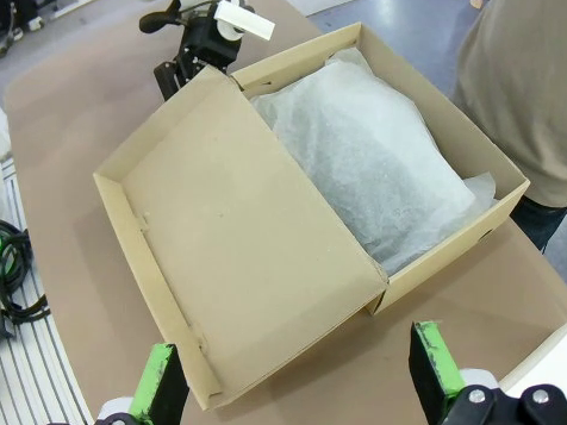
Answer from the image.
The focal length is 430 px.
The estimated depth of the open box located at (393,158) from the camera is 49 cm.
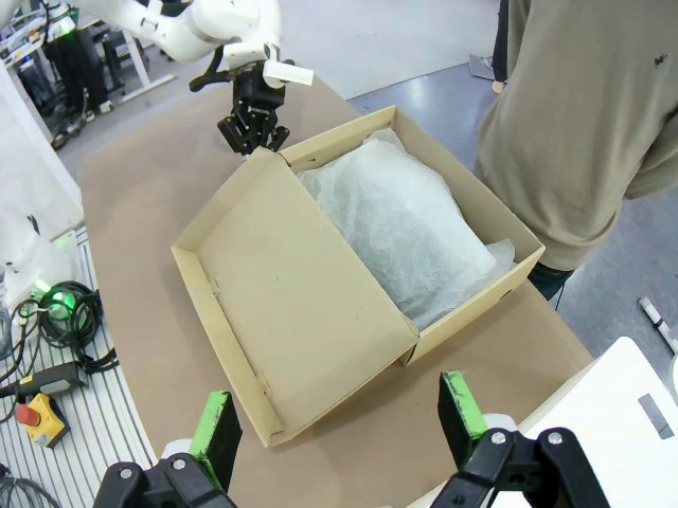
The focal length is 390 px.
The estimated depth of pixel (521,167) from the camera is 49 cm.
